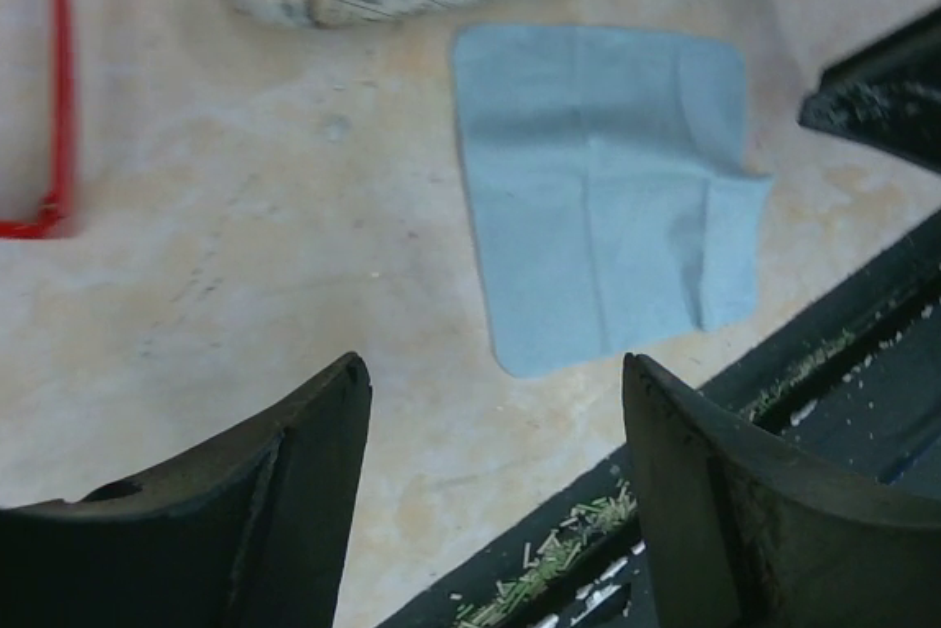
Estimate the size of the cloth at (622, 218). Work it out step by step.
Actual size ~ 13.2 cm
Edges: (590, 26), (644, 345)
Size in pixels = sqrt((644 - 590)**2 + (345 - 26)**2) = 324 px
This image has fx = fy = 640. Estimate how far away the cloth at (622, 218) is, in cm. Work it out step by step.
Distance from the camera = focal length * actual size / size in pixels = 640 * 13.2 / 324 = 26.1 cm
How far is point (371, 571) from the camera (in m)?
0.232
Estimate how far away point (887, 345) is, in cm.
32.0
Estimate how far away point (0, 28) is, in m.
0.186
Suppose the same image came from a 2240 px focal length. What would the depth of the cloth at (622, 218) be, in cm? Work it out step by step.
Distance from the camera = focal length * actual size / size in pixels = 2240 * 13.2 / 324 = 91.3 cm
